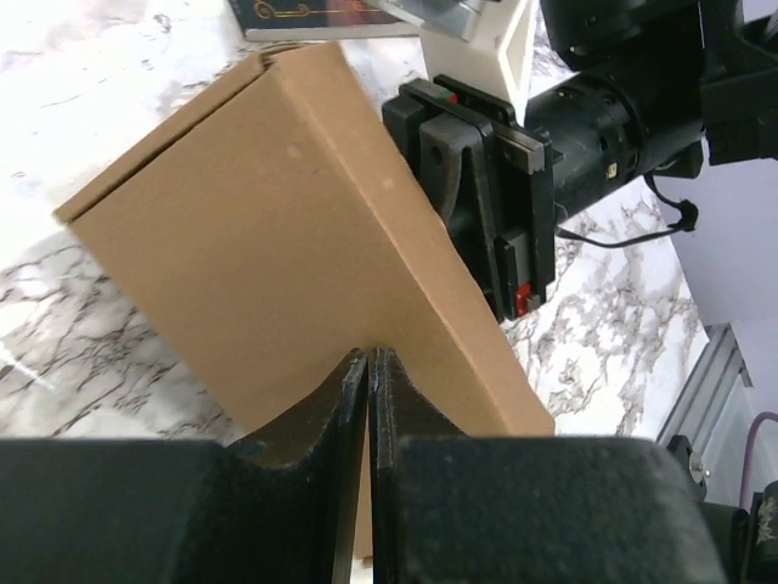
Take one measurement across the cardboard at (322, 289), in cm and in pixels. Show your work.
Real size ≈ 10.0 cm
Edges: (190, 367), (440, 222)
Size in the image = sqrt((440 - 190)^2 + (367 - 222)^2) = 289 px
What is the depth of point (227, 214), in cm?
13.3
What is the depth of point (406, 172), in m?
0.172
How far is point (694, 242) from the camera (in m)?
0.562
